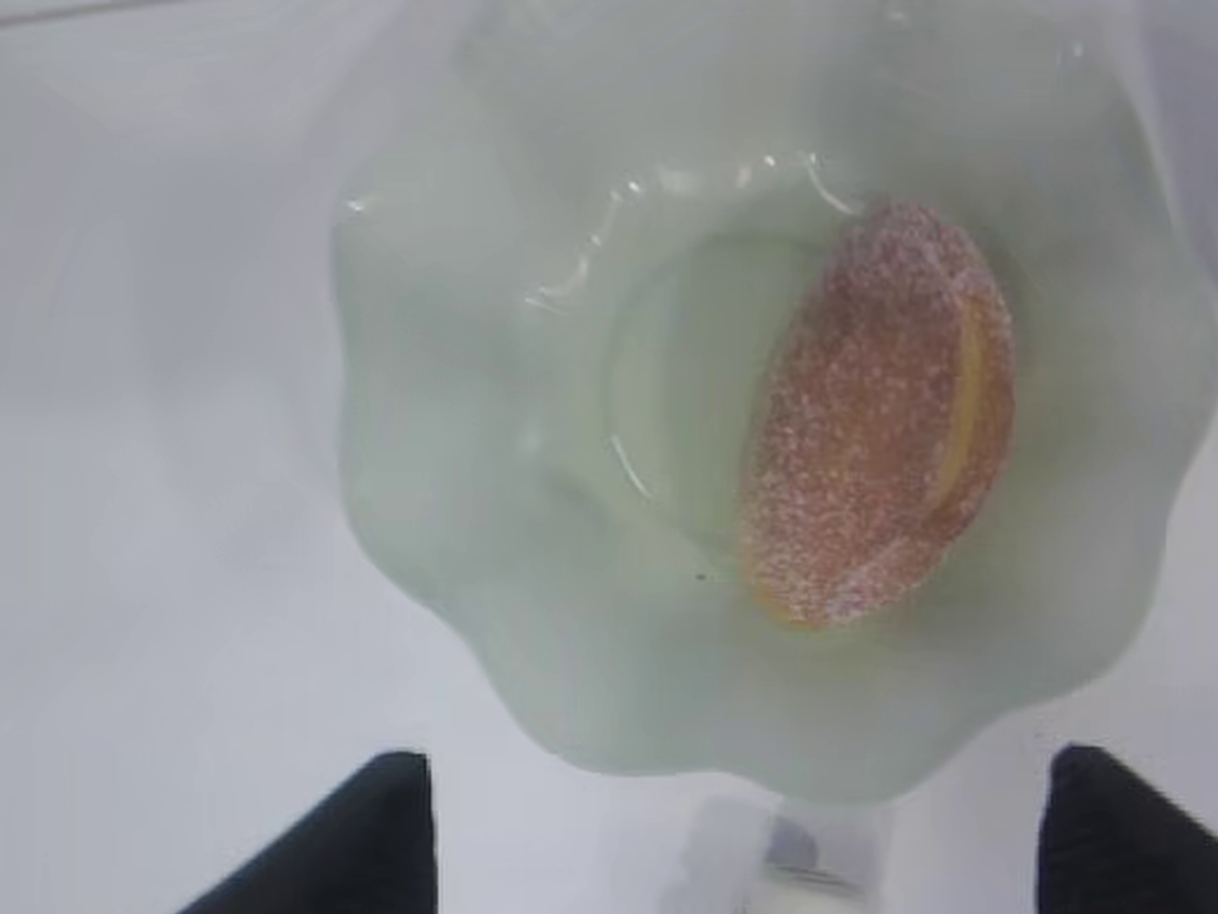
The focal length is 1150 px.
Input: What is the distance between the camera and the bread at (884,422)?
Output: About 11.0 inches.
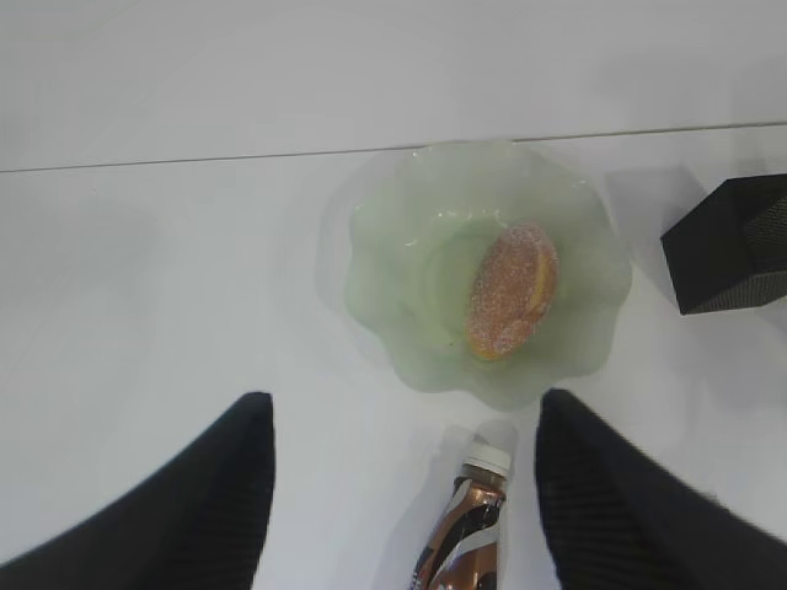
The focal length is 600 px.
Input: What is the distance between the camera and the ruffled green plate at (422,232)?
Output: About 20.4 inches.
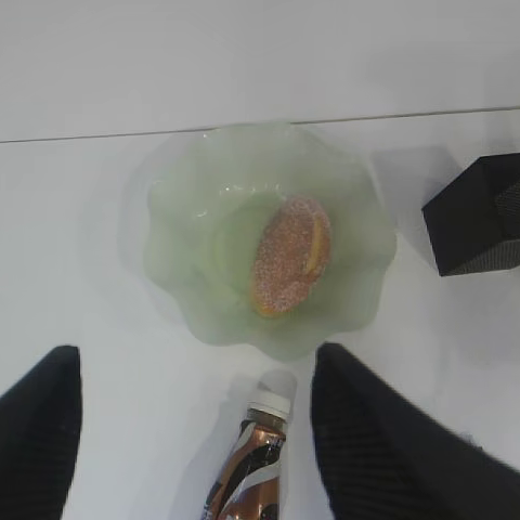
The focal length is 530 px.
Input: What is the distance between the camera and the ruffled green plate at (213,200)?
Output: About 20.4 inches.
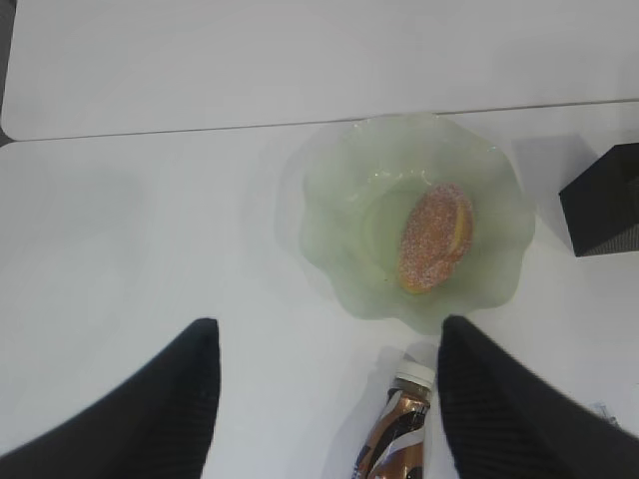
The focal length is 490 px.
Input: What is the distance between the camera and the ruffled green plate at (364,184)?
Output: About 20.4 inches.
